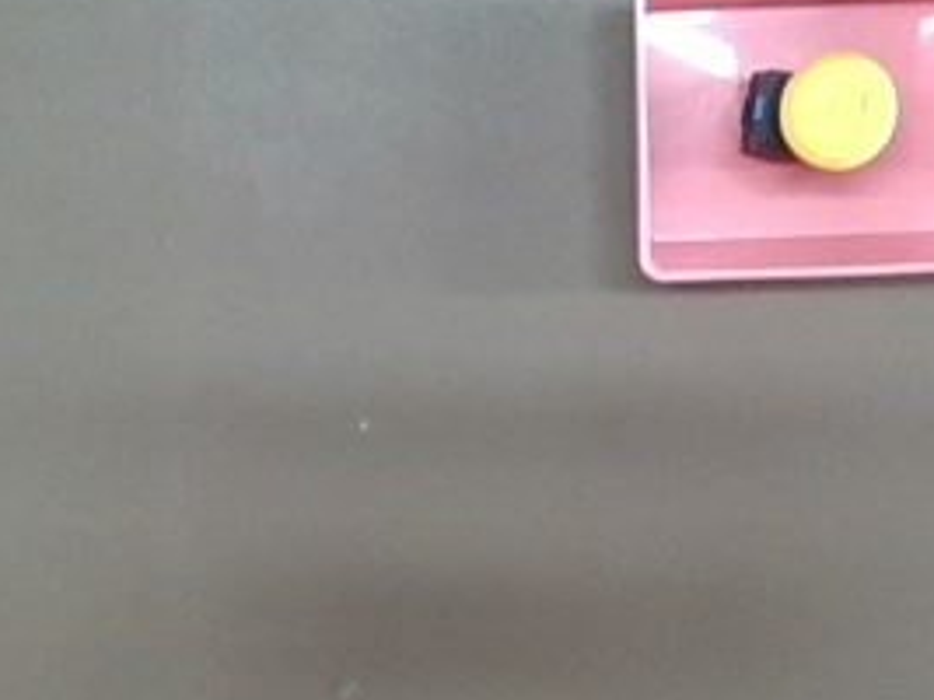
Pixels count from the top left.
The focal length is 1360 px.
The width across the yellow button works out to 1.5 inches.
